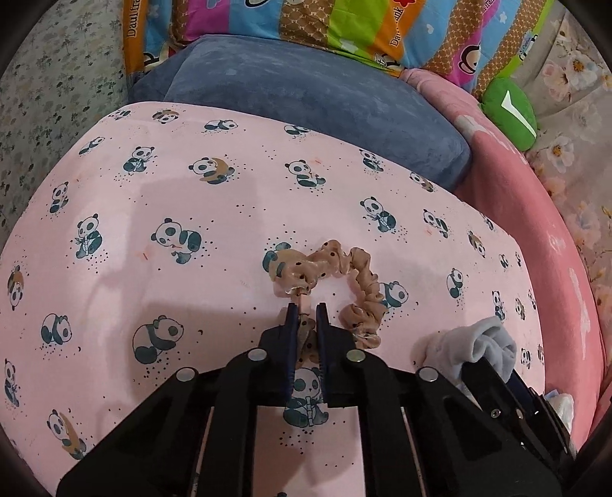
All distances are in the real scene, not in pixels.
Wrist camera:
The direct distance between the point at (358, 325) and the point at (289, 369) works out to 0.065 m.
The direct distance between the point at (390, 177) and the point at (459, 301) works out to 0.141 m.
The direct distance between the point at (411, 369) and the point at (142, 364) works out to 0.163 m.
The image puts the point at (390, 177) at a depth of 0.229 m.
Of the point at (289, 369) and the point at (411, 369), the more distant from the viewpoint is the point at (411, 369).
